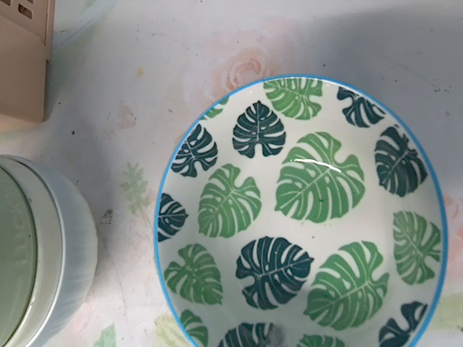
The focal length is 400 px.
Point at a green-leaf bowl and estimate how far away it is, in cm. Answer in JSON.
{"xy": [302, 216], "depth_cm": 21.4}
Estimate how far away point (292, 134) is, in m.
0.208
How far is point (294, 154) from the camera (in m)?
0.216
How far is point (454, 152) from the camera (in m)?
0.230
